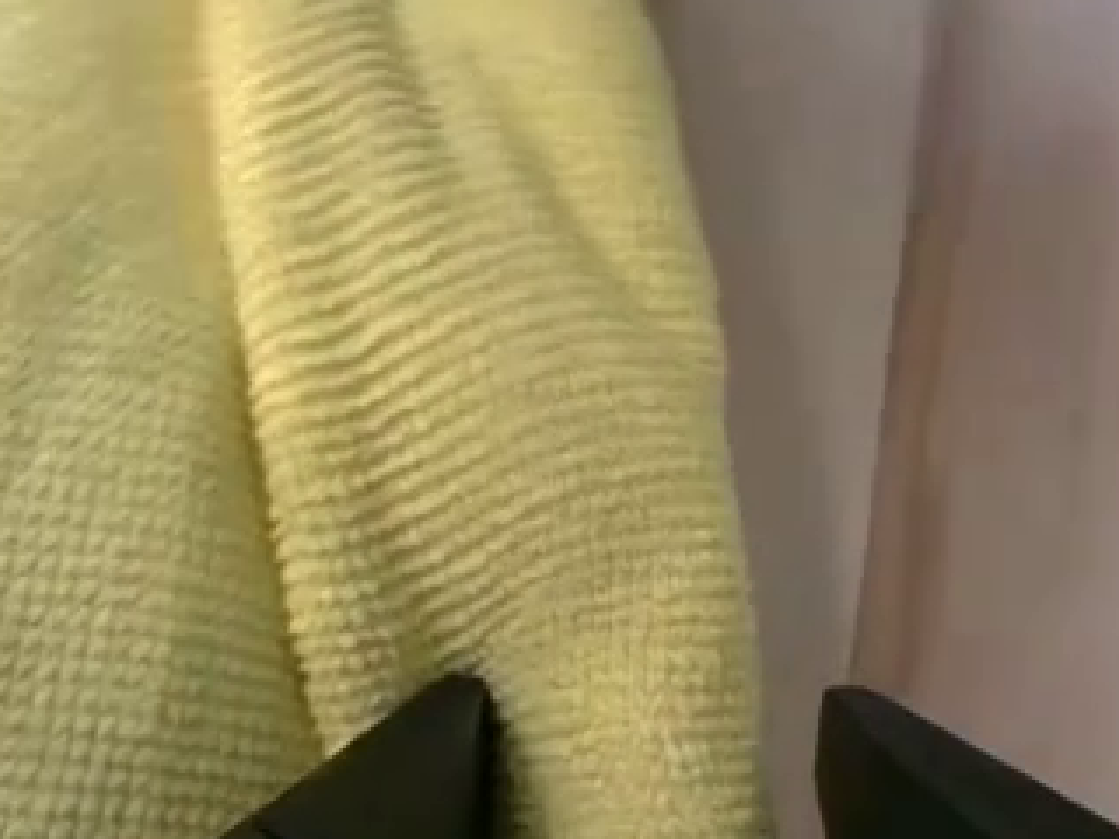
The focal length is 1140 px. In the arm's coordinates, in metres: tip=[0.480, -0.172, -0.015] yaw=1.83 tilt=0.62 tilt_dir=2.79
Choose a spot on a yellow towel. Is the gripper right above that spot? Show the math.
Yellow towel: pixel (33, 606)
Spot straight below the gripper: (669, 742)
Error right in the image ≈ -0.057 m
Error up in the image ≈ 0.011 m
Image right, in the arm's axes = (cos(yaw), sin(yaw)) = (cos(1.83), sin(1.83)) = (-0.256, 0.967)
Image up, in the arm's axes = (-sin(yaw), cos(yaw)) = (-0.967, -0.256)
Move = error right × image right + error up × image up = -0.057 × (-0.256, 0.967) + 0.011 × (-0.967, -0.256) = (0.004, -0.058) m
Goal = tip + move = (0.480, -0.172) + (0.004, -0.058) = (0.484, -0.230) m
Length of the move = √(0.004² + (-0.058)²) = 0.058 m
Lined up (within 0.02 m)? 0.058 ≥ 0.02, so no
